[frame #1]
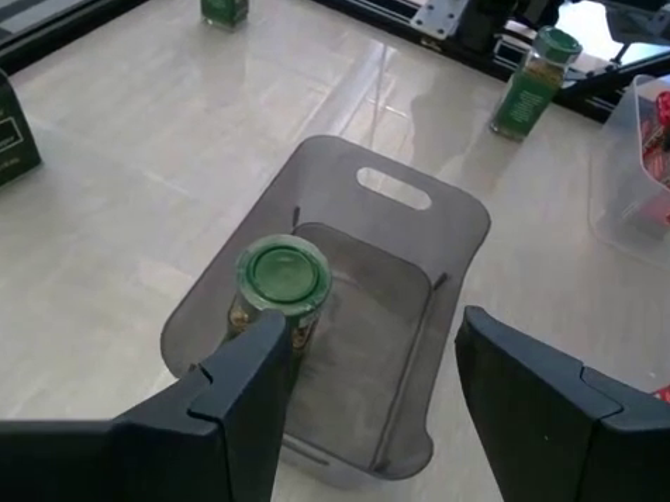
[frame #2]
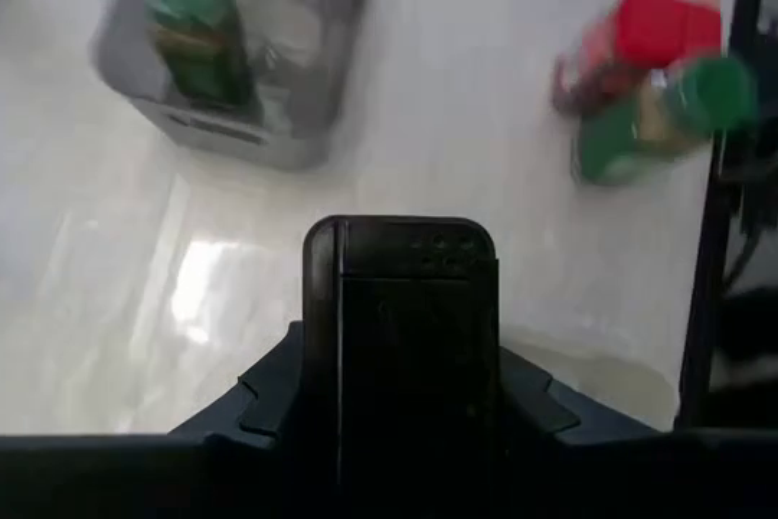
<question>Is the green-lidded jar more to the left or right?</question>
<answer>Right.</answer>
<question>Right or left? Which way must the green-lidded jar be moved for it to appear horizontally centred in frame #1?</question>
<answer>Left.</answer>
